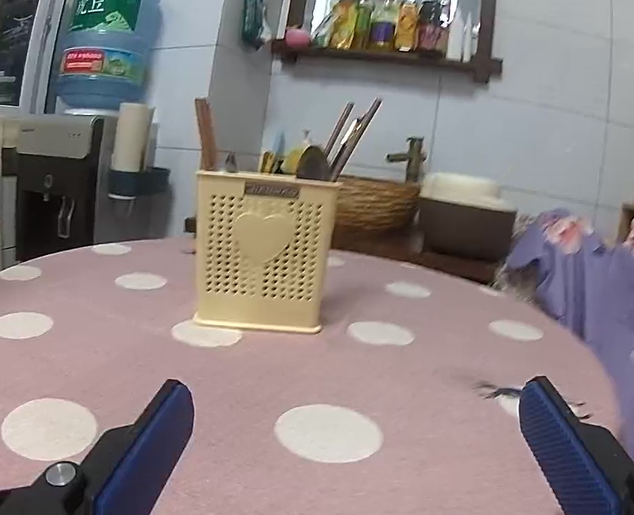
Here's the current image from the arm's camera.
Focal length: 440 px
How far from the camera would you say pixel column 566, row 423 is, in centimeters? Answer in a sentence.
Seen from the camera, pixel column 566, row 423 lies at a depth of 8.1 cm.
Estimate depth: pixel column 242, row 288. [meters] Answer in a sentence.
From the viewpoint of this photo, pixel column 242, row 288 is 0.438 m away.
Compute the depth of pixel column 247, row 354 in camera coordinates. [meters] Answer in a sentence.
Relative to the camera, pixel column 247, row 354 sits at a depth of 0.387 m.
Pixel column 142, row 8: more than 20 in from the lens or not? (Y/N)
Y
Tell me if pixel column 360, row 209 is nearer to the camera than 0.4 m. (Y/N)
N
